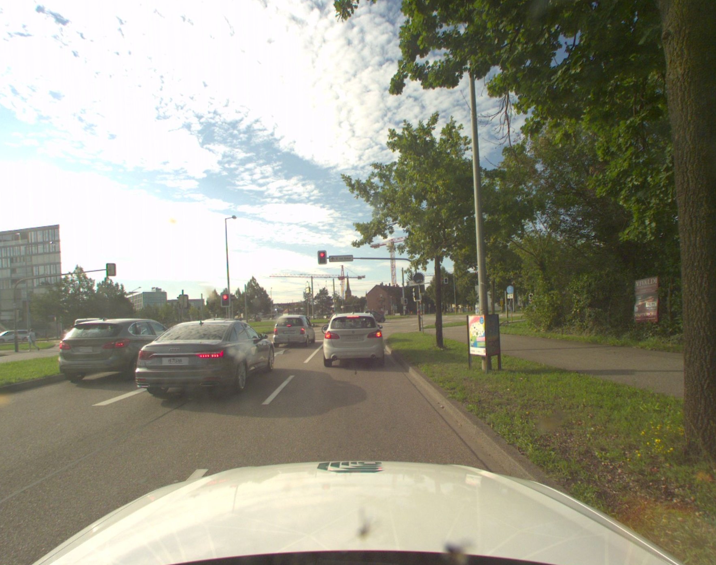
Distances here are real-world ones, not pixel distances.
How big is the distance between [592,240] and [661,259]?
1.82 m

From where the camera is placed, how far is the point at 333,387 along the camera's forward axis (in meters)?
7.94

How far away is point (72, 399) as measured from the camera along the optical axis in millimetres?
7342

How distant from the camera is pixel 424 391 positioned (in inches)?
295

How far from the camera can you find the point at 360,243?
1484 cm

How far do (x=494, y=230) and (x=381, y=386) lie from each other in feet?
23.2

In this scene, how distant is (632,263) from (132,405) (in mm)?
13683

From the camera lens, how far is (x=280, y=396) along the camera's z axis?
725 centimetres

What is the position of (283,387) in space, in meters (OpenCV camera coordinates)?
(-1.62, 2.23, 8.24)

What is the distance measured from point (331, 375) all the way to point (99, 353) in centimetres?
558

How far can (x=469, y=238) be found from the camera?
12051 millimetres

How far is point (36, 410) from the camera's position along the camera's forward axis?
6477 millimetres

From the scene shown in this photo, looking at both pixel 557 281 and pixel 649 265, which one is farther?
pixel 557 281

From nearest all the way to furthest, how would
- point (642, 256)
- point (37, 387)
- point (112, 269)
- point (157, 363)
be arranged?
1. point (157, 363)
2. point (37, 387)
3. point (642, 256)
4. point (112, 269)

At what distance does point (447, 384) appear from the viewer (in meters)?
7.07

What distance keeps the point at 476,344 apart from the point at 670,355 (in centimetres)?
441

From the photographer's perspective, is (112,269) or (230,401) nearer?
(230,401)

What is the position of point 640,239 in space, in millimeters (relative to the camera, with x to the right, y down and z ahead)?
(9147, -1325, 13190)

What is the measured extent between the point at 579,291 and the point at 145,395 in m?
13.8

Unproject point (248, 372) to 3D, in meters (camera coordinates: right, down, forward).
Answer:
(-2.35, 1.90, 8.15)

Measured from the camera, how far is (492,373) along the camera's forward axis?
26.8ft

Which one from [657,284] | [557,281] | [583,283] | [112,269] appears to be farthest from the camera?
[112,269]

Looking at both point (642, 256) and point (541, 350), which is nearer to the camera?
point (541, 350)
